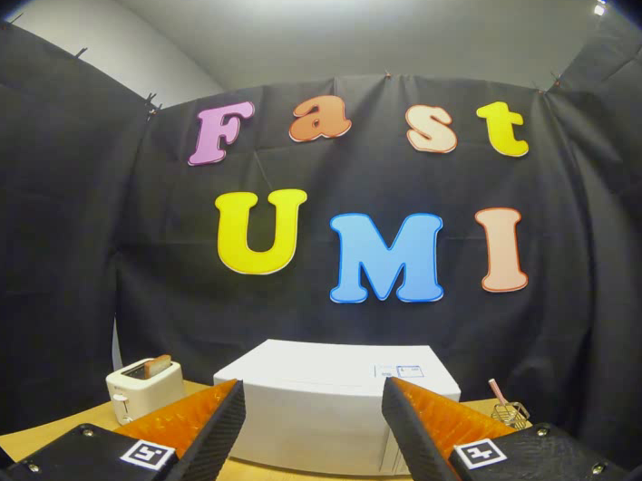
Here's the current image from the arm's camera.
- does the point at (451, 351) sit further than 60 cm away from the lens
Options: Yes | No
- Yes
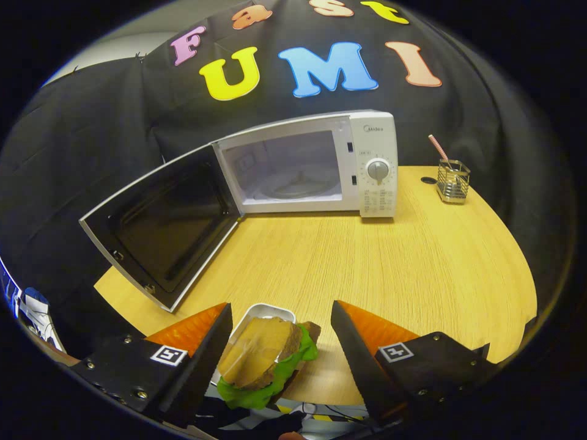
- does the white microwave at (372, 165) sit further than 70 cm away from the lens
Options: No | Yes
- No
